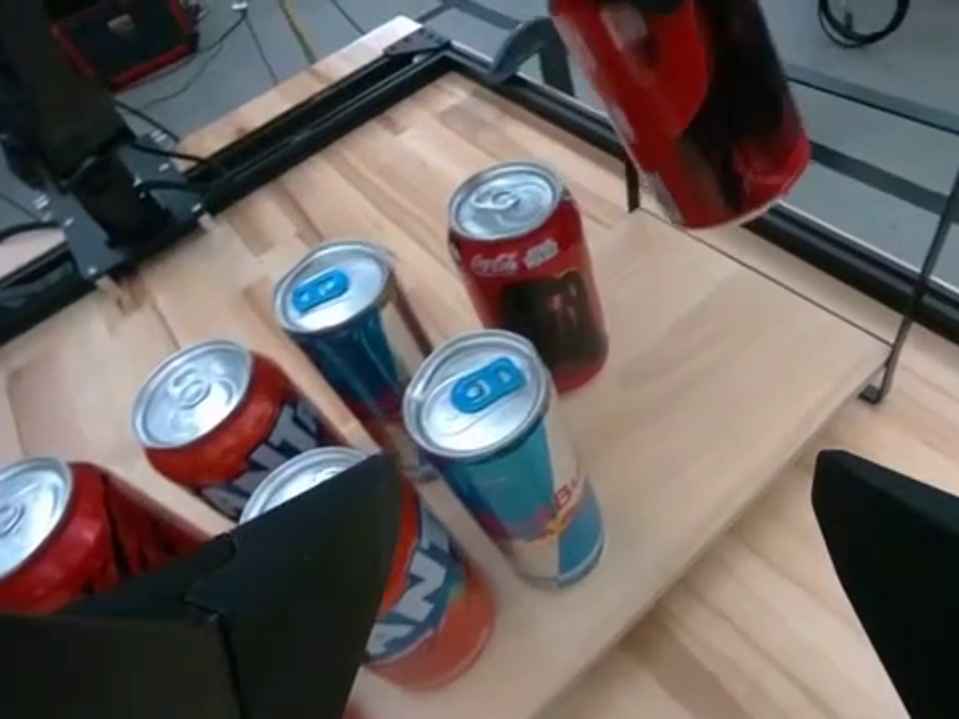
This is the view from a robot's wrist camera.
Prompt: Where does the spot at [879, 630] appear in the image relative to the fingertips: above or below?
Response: Below

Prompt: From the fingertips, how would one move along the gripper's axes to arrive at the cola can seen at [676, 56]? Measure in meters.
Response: 0.031 m right; 0.077 m up; 0.147 m forward

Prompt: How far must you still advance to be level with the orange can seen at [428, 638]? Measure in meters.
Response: 0.110 m

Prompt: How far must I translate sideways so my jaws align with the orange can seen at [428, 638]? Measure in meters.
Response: 0.061 m left

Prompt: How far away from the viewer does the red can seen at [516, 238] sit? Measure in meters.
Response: 0.288 m

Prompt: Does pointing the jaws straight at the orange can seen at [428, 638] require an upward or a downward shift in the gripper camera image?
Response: Down

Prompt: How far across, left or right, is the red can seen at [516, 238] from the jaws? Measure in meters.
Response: 0.027 m left

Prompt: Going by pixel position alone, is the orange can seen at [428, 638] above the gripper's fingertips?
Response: No

